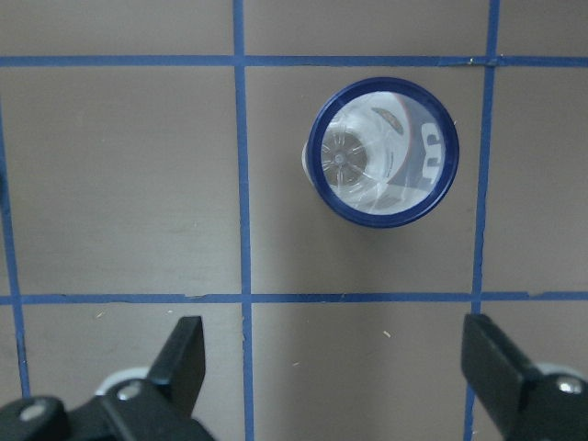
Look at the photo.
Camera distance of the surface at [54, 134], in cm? 41.9 cm
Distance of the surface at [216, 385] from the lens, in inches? 18.1 in
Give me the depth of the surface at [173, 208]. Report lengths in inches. 16.9 in
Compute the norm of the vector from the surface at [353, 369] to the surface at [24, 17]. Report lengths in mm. 476 mm
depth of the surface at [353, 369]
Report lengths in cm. 45.7 cm
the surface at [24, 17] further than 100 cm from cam No
